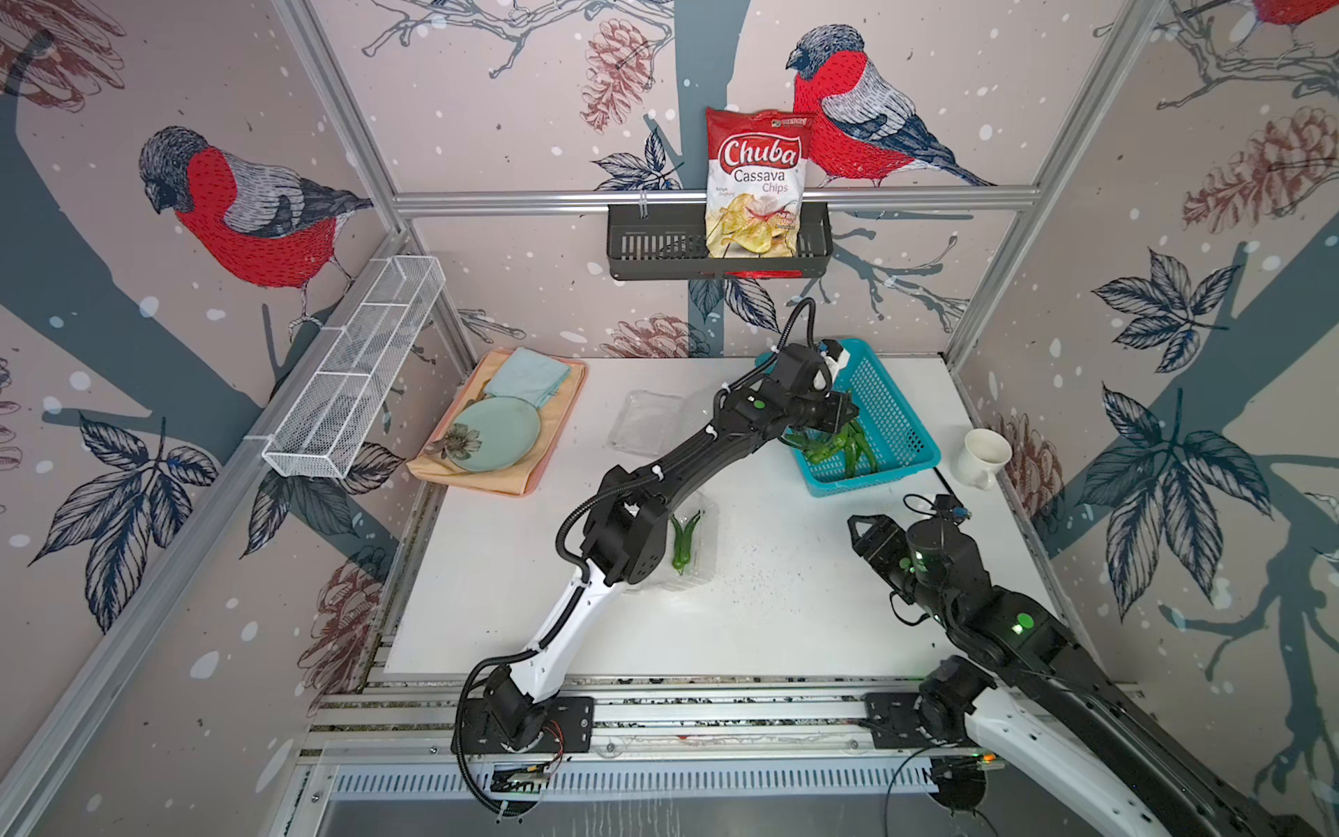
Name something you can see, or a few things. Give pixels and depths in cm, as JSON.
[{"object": "Chuba cassava chips bag", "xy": [754, 206], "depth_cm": 87.4}, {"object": "white ceramic mug", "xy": [984, 450], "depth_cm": 96.4}, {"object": "black wire shelf basket", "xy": [643, 245], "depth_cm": 94.9}, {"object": "pale green round plate", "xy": [508, 429], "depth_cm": 108.6}]
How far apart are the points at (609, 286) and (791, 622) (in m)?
0.767
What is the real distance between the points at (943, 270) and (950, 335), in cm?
19.9
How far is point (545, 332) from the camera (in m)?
1.211
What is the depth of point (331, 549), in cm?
81.0
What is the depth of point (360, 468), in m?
0.878
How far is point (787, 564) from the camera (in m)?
0.904
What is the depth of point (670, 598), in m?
0.872
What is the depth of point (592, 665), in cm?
81.5
